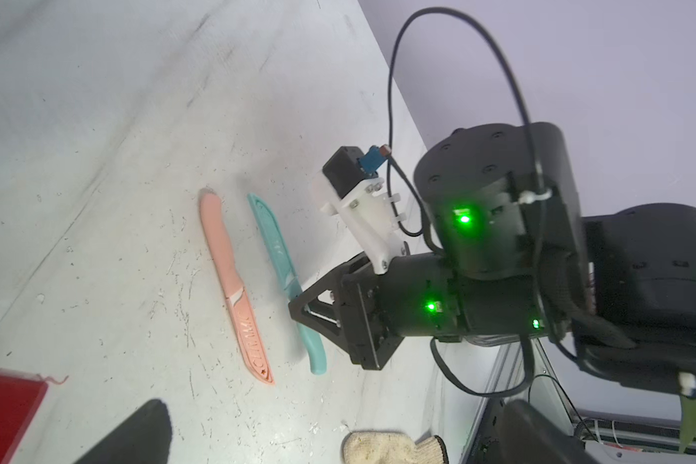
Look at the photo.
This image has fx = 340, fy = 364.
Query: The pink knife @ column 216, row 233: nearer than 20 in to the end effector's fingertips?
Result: Yes.
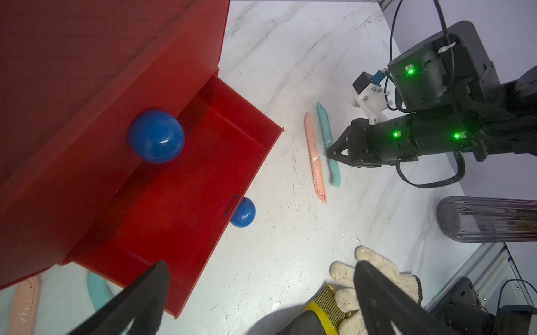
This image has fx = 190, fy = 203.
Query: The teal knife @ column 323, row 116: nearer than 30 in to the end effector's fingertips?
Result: Yes.
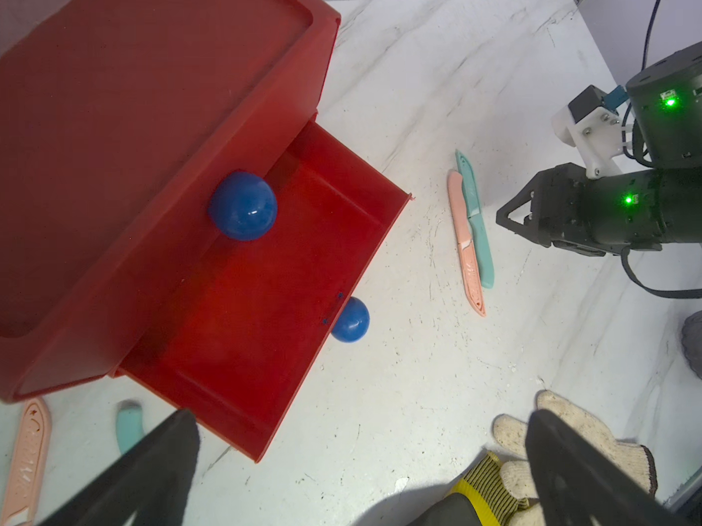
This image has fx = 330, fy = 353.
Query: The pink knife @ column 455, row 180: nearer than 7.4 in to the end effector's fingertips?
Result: No.
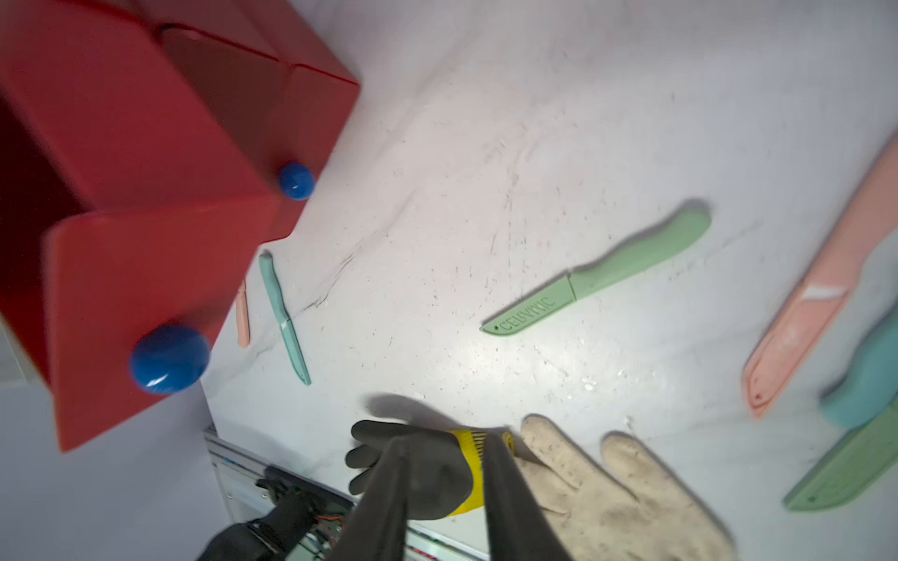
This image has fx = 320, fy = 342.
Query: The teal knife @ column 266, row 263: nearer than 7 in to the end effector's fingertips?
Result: No.
